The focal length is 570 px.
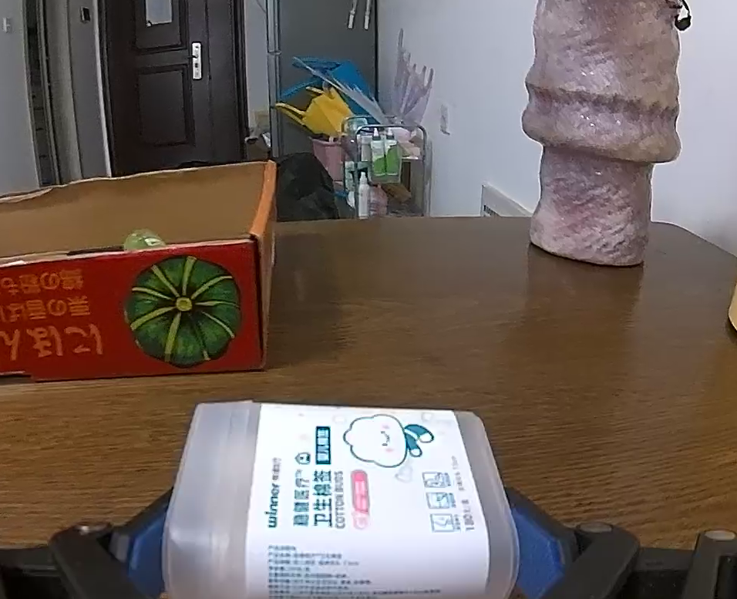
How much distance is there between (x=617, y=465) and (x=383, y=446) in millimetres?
140

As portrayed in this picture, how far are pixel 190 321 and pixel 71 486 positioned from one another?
0.329 ft

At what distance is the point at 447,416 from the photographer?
145 mm

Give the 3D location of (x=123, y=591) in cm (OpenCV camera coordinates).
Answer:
(-3.3, 3.9, 6.5)

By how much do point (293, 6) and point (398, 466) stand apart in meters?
2.943

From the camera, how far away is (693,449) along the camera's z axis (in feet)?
0.752

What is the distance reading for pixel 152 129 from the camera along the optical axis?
4264 millimetres

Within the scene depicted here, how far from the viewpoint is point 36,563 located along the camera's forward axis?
0.247 ft

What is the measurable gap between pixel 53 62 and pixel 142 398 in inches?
156.79

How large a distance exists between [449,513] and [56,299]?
0.226 metres

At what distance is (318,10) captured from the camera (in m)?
2.640

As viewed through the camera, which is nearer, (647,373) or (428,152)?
(647,373)

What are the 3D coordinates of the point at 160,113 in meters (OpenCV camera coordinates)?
(-1.635, -1.522, 4.229)

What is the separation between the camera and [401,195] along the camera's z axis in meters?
2.020

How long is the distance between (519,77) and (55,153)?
3.239m

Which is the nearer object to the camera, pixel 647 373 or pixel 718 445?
pixel 718 445

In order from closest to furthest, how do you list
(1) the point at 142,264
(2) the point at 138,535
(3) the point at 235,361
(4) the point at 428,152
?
1. (2) the point at 138,535
2. (1) the point at 142,264
3. (3) the point at 235,361
4. (4) the point at 428,152

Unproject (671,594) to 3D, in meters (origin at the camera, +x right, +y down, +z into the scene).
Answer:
(0.052, 0.048, 0.077)

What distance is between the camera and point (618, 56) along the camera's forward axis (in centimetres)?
37.3

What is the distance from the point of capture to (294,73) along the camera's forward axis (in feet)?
8.880

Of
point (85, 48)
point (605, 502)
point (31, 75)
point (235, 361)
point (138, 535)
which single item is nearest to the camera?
point (138, 535)

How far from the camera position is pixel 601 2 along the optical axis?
36.3 cm
